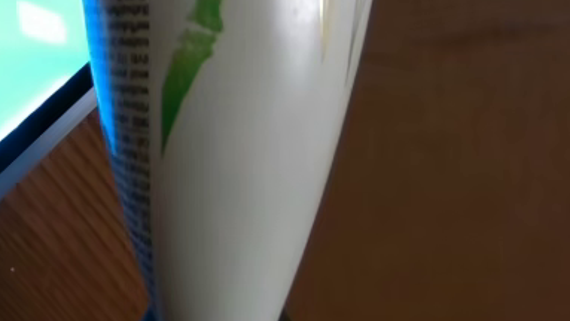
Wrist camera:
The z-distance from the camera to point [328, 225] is 27.2 cm.
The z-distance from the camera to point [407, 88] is 20.4 cm.
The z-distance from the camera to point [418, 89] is 20.4 cm.
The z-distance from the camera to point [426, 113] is 21.0 cm.
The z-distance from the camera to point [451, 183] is 23.0 cm.
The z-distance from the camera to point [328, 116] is 6.9 cm.
